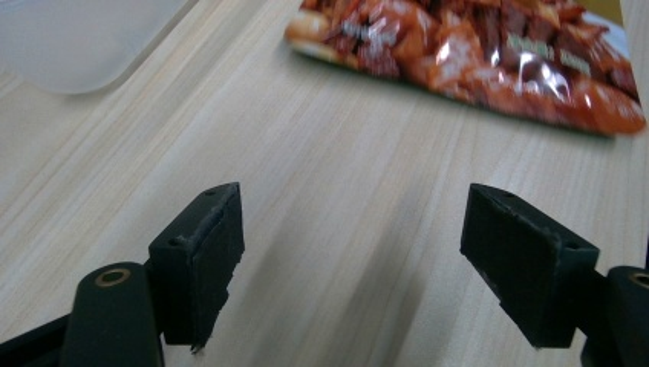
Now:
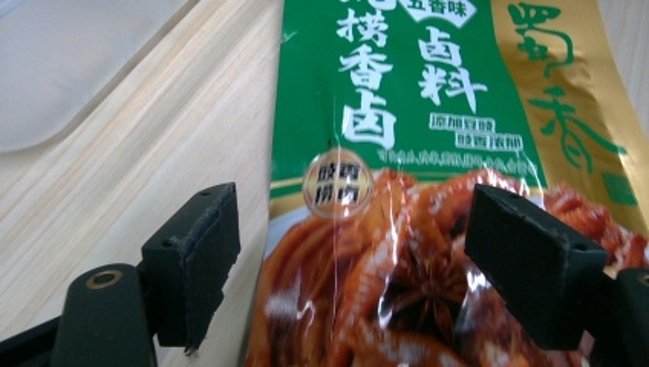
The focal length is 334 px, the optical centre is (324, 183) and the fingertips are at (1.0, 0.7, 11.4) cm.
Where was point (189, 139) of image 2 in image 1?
[225, 85]
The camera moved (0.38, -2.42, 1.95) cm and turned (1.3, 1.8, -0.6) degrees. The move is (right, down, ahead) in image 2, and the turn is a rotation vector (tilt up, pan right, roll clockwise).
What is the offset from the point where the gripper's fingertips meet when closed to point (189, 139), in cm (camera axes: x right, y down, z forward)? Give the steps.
In image 1: (225, 85)
Lens distortion: small
With the camera's turn undone = (225, 85) rotated by (-1.3, -1.8, 0.6) degrees = (215, 91)
Parallax in y = 91 − 139 = -48 px
Pixels from centre = 91 − 183 = -92 px
Depth = (focal length × move down − pixels from centre × move ahead) / parallax = (334 × (-2.42) − (-92) × 1.95) / (-48) = (-808.28 − (-179.4)) / (-48) = -628.88 / (-48) = 13.1 cm
Right of the camera = (x − centre x) × depth / focal length = (189 − 324) × 13.1 / 334 = -5.3 cm
Down from the camera = (y − centre y) × depth / focal length = (139 − 183) × 13.1 / 334 = -1.7 cm
Offset = (right, down, depth) − fingertips = (-5.3, -1.7, 13.1) − (1.0, 0.7, 11.4) = (-6.3, -2.4, 1.7) cm
Is that point where the fingertips would close? no
